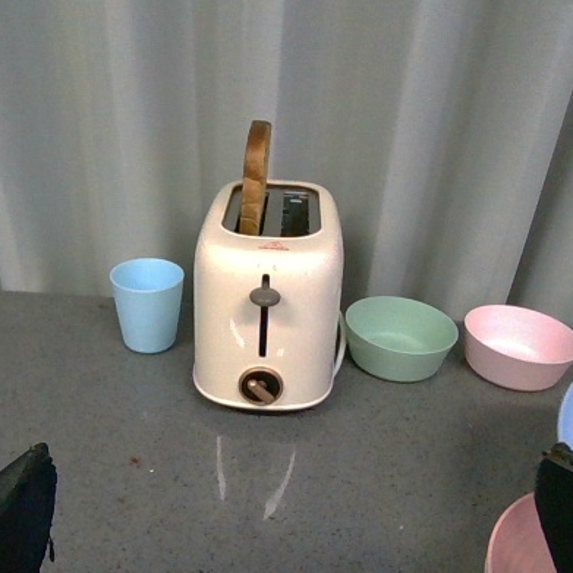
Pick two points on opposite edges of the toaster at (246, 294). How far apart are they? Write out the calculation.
True size ≈ 12.5 cm
Edges: (193, 294), (338, 296)
Size in the image = sqrt((338 - 193)^2 + (296 - 294)^2) = 145 px
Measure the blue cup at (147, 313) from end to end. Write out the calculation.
True size ≈ 10.9 cm
Edges: (147, 258), (147, 352)
Size in the image = 352 - 258 = 94 px
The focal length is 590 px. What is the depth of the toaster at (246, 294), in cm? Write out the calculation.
Depth = focal length * true size / size in the image = 590 * 12.5 / 145 = 50.9 cm
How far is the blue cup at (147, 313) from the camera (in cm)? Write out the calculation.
Depth = focal length * true size / size in the image = 590 * 10.9 / 94 = 68.4 cm
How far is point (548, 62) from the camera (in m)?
0.554
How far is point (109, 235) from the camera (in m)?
0.710
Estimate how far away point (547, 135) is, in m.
0.595
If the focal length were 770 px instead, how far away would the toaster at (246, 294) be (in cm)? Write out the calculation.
Depth = focal length * true size / size in the image = 770 * 12.5 / 145 = 66.4 cm
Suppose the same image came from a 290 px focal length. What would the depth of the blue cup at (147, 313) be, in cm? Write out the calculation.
Depth = focal length * true size / size in the image = 290 * 10.9 / 94 = 33.6 cm
